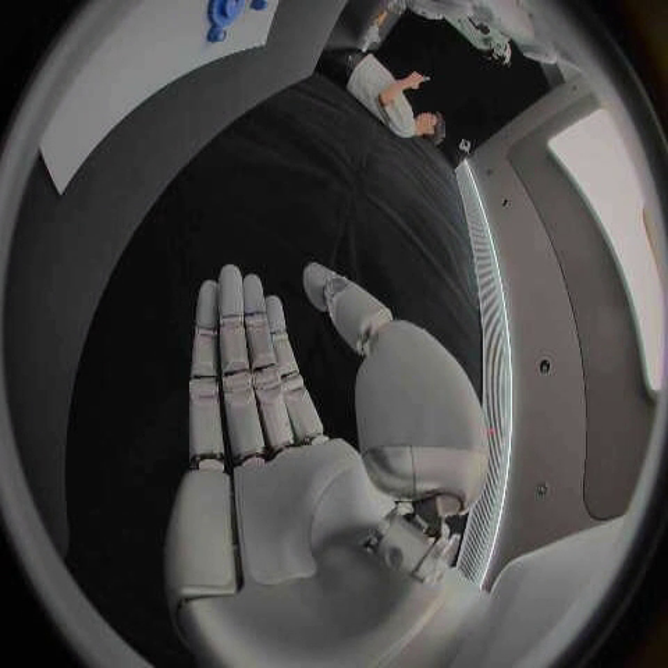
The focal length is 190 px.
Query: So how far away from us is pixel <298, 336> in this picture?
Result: 53.4 cm.
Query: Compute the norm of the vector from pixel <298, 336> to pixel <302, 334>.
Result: 1.2 cm.
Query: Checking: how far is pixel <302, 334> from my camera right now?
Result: 53.7 cm.
